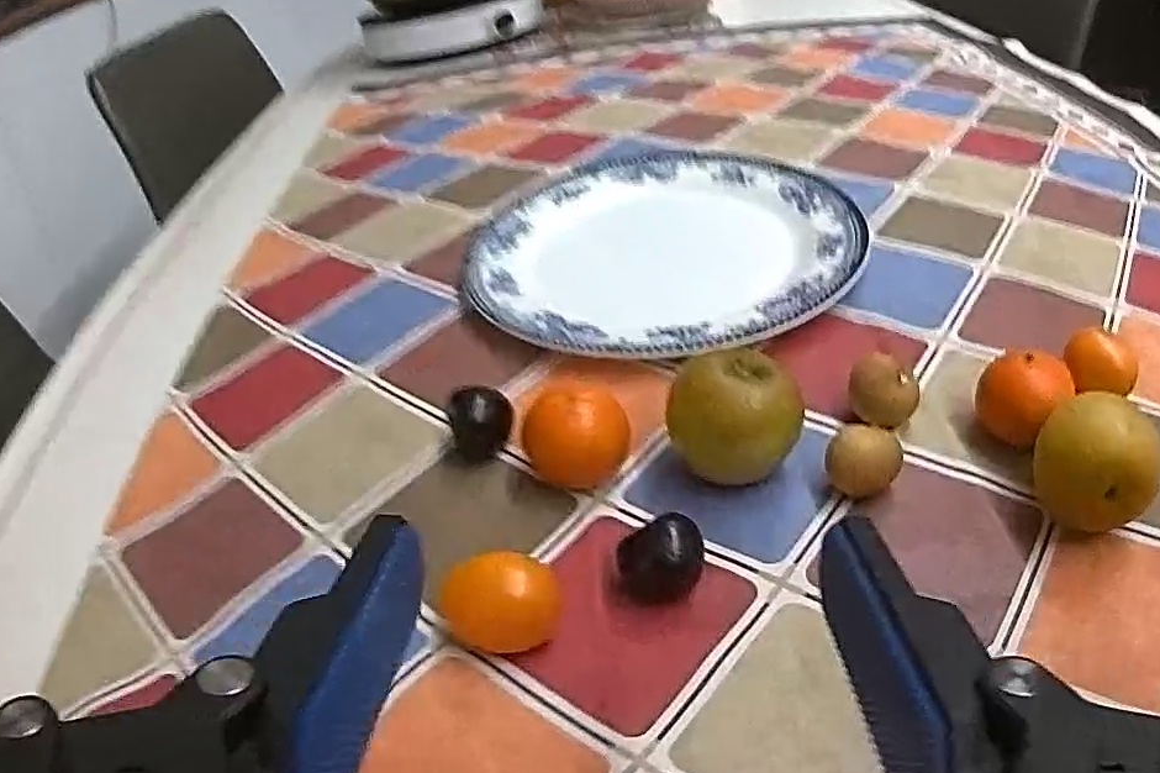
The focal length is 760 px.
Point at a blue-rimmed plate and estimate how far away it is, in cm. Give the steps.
Location: (652, 256)
Edge pixels: (467, 253), (868, 253)
Size in the image = 868 − 467 = 401 px
True size ≈ 21.6 cm
Distance from the camera = focal length × true size / size in the image = 760 × 21.6 / 401 = 40.9 cm
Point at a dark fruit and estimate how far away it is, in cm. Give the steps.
Location: (659, 562)
Edge pixels: (617, 568), (704, 550)
Size in the image = √((704 − 617)² + (568 − 550)²) = 89 px
True size ≈ 2.8 cm
Distance from the camera = focal length × true size / size in the image = 760 × 2.8 / 89 = 23.9 cm
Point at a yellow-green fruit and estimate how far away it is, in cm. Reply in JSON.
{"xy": [1097, 456], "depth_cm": 20.8}
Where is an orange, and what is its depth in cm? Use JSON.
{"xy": [1022, 389], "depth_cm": 25.2}
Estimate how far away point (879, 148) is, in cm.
51.4
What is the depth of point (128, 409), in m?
0.354
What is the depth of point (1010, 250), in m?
0.385
